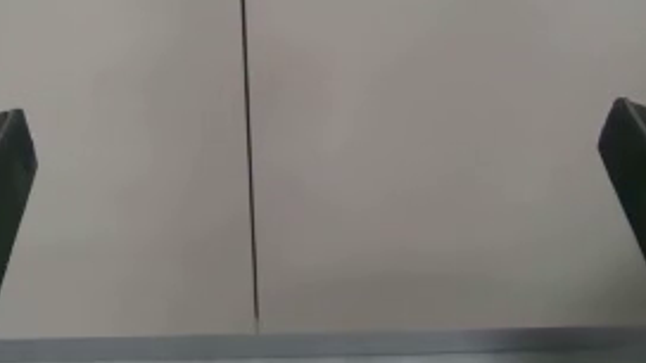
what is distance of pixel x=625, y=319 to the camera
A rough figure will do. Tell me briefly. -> Depth: 78 cm.
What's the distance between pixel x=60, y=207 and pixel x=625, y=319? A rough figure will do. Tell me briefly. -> Straight line: 54 cm.
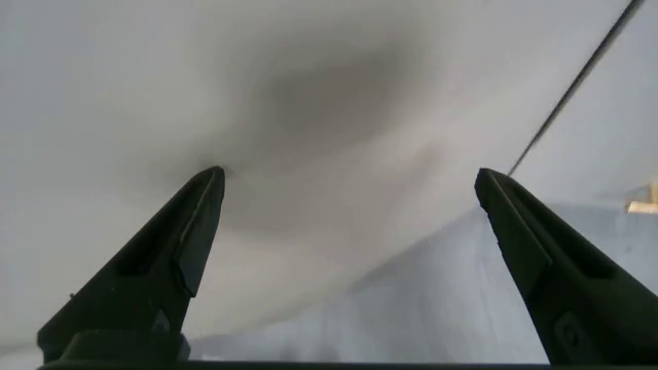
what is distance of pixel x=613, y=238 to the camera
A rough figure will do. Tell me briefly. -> Depth: 55 cm.
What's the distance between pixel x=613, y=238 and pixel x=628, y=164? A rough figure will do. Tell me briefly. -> Straight line: 31 cm.
